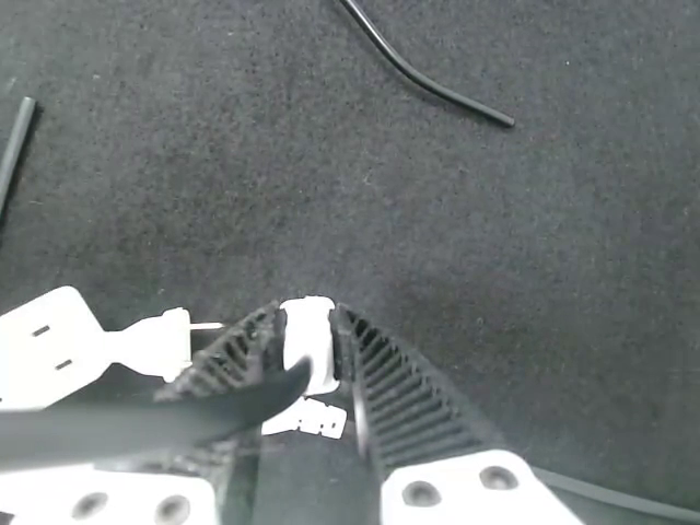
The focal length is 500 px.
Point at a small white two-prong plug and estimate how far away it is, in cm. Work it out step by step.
Location: (308, 349)
Opposite edges: (283, 347), (332, 344)
Span in pixels = √((332 − 283)² + (347 − 344)²) = 49 px
True span ≈ 1.3 cm
Depth = focal length × true span ÷ span in pixels = 500 × 1.3 ÷ 49 = 13.3 cm
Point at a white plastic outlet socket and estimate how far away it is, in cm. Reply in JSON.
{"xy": [48, 347], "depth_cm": 16.8}
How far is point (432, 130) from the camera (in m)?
0.191
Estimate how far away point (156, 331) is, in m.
0.171
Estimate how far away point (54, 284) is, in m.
0.180
